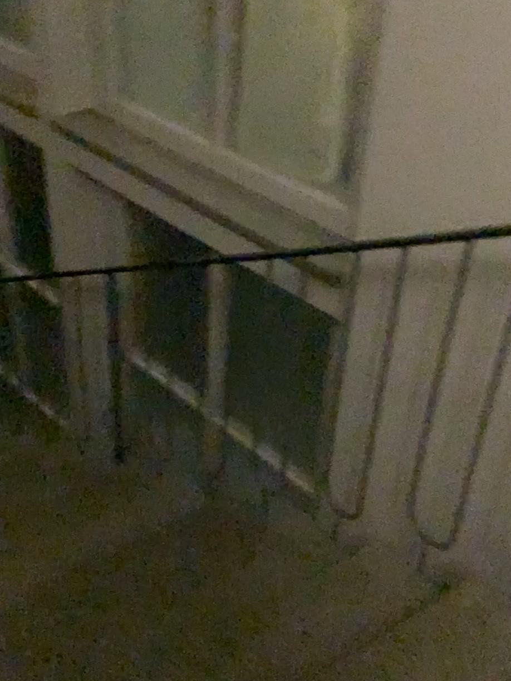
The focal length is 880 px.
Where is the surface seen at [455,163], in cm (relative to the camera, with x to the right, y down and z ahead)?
(48, -42, 210)

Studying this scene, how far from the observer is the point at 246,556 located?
238 cm

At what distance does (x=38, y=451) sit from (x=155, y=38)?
1.90m

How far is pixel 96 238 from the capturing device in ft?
12.3

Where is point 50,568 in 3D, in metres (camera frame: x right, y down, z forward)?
(-0.61, 0.68, 2.66)

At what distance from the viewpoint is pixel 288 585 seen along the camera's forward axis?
2173mm

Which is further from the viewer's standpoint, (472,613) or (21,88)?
(21,88)

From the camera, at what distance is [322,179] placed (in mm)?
2763

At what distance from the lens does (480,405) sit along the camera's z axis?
233 centimetres

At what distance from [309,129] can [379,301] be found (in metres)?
0.63

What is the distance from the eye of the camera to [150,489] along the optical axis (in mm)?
3266

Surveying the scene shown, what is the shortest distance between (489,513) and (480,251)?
78 cm

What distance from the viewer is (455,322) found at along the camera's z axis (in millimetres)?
2281

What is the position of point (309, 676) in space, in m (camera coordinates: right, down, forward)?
(0.11, 0.66, 1.75)

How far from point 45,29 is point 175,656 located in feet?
7.73

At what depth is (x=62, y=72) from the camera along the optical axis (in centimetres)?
336

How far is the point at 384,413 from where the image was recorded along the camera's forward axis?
8.61 feet

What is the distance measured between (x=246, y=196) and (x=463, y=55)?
1.16 meters

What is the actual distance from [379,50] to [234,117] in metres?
0.94
